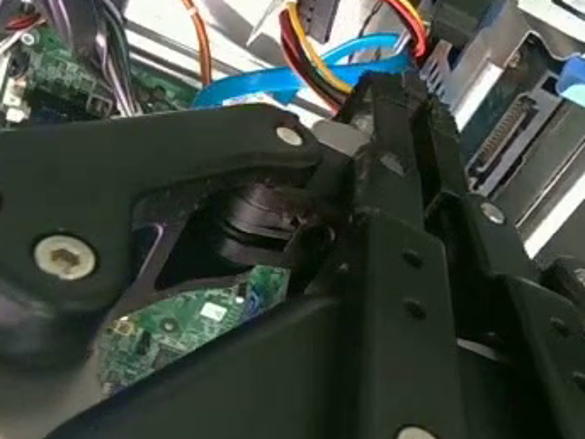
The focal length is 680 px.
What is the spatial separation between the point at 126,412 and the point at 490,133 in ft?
0.45

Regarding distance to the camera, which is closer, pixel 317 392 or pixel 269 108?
pixel 317 392

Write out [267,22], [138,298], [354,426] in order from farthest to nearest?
[267,22] → [138,298] → [354,426]

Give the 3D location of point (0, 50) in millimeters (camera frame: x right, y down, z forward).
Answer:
(-130, -76, 308)

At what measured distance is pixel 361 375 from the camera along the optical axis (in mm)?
70

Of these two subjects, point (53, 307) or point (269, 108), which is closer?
point (53, 307)

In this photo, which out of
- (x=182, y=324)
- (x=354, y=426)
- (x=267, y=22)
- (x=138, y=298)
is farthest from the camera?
(x=182, y=324)

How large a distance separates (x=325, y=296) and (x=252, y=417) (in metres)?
0.02

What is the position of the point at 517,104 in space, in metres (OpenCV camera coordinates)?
(0.059, -0.030, 0.170)

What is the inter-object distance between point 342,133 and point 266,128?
0.070 ft

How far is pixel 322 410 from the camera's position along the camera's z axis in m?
0.07

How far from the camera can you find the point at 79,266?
0.07m

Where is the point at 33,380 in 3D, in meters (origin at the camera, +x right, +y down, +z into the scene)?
(-0.025, 0.016, 0.070)

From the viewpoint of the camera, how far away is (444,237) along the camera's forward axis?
0.12m

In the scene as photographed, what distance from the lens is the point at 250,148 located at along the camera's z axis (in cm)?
10.3

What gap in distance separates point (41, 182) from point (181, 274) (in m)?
0.03

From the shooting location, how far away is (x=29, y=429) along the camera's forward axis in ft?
0.22

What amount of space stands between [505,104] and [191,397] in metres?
0.13

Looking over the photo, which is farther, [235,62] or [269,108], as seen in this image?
[235,62]

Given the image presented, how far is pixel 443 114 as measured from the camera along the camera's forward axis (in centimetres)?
15.2

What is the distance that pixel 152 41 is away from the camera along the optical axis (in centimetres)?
32.1

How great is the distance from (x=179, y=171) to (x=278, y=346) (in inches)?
1.12

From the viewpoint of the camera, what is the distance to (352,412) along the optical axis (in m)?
0.07
